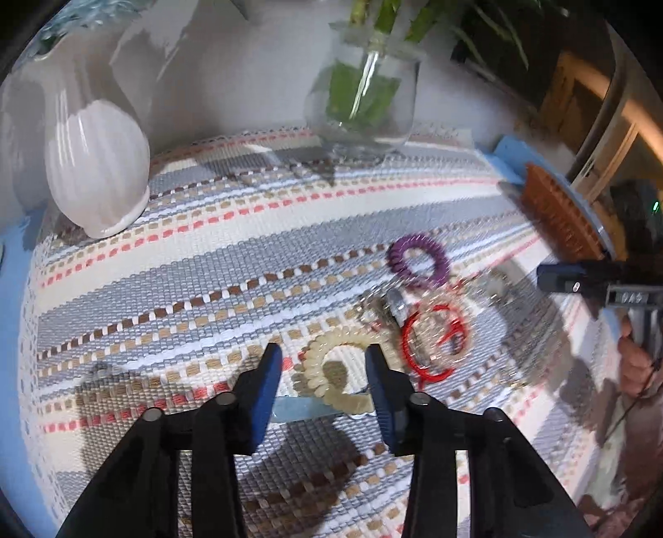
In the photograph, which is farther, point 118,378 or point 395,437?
point 118,378

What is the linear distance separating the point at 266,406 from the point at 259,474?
0.201 ft

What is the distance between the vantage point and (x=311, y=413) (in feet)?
0.386

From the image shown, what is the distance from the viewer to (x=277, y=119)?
0.913 ft

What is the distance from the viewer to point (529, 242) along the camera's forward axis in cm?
27.3

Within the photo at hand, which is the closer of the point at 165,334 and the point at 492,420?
the point at 492,420

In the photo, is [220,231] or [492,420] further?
[220,231]

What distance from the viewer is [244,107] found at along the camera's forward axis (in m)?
0.246

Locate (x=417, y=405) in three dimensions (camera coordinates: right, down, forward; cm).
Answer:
(2.9, 4.0, 7.2)

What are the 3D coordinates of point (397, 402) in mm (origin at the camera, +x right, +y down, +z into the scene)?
(23, 39, 75)

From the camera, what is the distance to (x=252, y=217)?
19.3 cm

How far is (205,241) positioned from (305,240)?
0.076m

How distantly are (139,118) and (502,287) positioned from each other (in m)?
0.432

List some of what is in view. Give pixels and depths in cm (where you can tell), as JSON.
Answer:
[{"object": "cream coil band", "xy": [336, 373]}, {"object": "purple coil band", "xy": [419, 260]}, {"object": "striped woven mat", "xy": [207, 256], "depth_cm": 16.6}, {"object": "white vase", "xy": [97, 165]}]

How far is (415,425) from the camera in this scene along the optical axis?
0.068 m

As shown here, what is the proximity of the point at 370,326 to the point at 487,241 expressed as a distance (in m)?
0.188

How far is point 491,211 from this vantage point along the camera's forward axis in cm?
28.4

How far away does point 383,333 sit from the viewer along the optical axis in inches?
6.30
